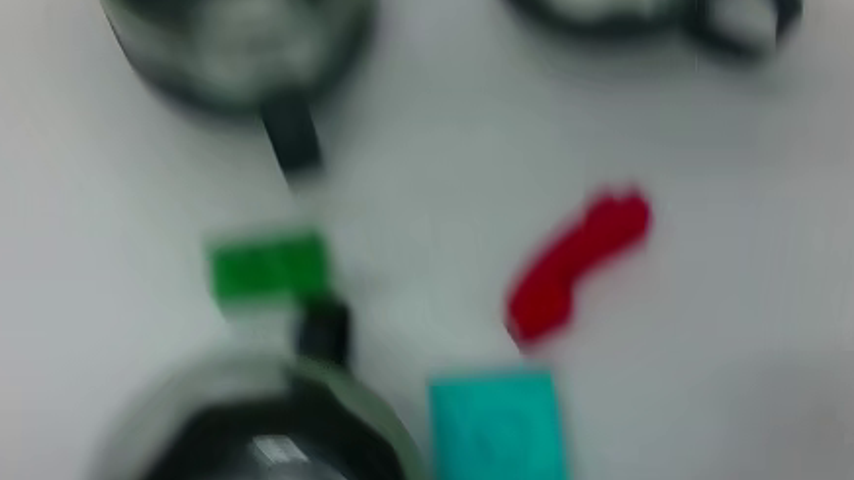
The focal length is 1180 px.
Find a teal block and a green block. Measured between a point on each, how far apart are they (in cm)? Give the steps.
Teal block: at (500, 449), depth ≈ 29.5 cm
Green block: at (269, 267), depth ≈ 31.6 cm
Difference across the image ≈ 7.5 cm
Depth difference = 31.6 - 29.5 = 2.1 cm
Total distance = √(difference across the image² + depth difference²) = √(7.5² + 2.1²) = 7.8 cm
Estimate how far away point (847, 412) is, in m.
0.298
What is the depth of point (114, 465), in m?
0.268
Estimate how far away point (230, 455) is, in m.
0.288
